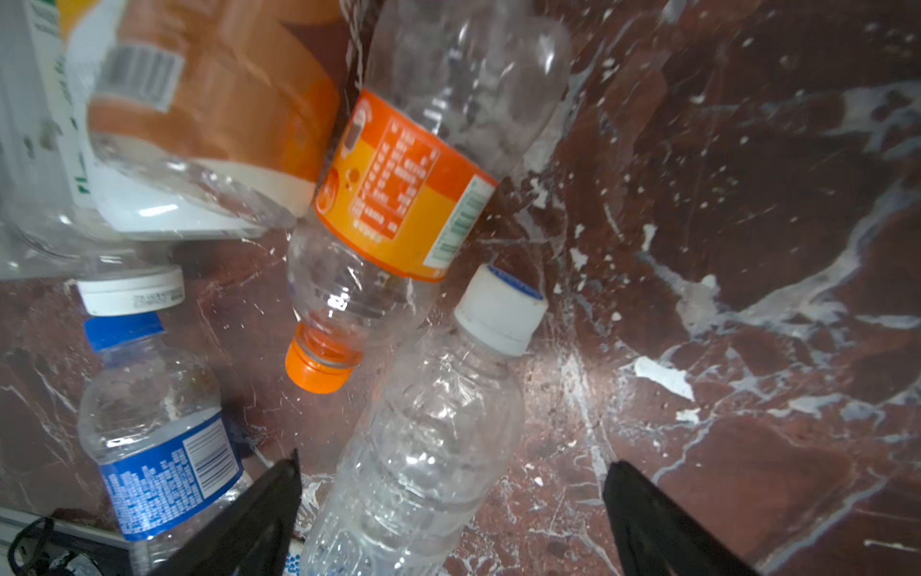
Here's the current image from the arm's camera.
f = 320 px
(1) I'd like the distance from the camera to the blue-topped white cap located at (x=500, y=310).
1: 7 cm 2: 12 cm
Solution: 2: 12 cm
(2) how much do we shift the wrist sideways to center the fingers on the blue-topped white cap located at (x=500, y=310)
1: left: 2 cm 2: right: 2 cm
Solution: 2: right: 2 cm
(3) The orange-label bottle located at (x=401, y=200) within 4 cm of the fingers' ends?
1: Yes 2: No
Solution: 2: No
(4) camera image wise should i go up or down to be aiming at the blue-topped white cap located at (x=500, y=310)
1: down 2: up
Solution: 2: up
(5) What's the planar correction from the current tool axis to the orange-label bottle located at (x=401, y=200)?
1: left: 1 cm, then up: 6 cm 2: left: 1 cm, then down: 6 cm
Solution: 1: left: 1 cm, then up: 6 cm
